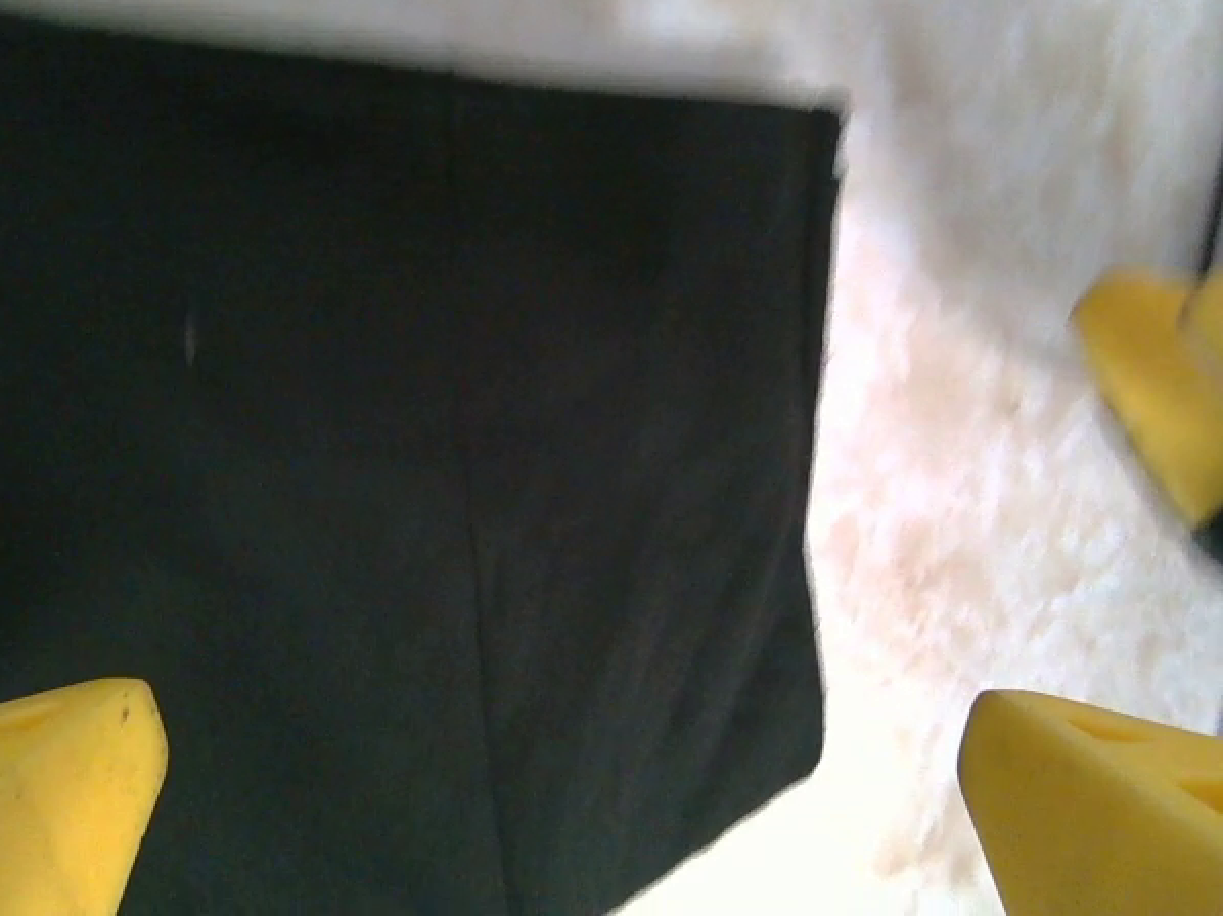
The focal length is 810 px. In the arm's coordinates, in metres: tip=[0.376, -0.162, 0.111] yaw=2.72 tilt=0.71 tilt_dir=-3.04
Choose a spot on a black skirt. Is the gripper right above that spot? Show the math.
Black skirt: pixel (367, 467)
Where the gripper would land: (315, 566)
Error right in the image ≈ 0.012 m
Error up in the image ≈ 0.019 m
Image right, in the arm's axes = (cos(yaw), sin(yaw)) = (cos(2.72), sin(2.72)) = (-0.912, 0.409)
Image up, in the arm's axes = (-sin(yaw), cos(yaw)) = (-0.409, -0.912)
Move = error right × image right + error up × image up = 0.012 × (-0.912, 0.409) + 0.019 × (-0.409, -0.912) = (-0.019, -0.012) m
Target = tip + move = (0.376, -0.162) + (-0.019, -0.012) = (0.357, -0.174) m
Length of the move = √((-0.019)² + (-0.012)²) = 0.022 m
Lined up (within 0.02 m)? 0.022 ≥ 0.02, so no
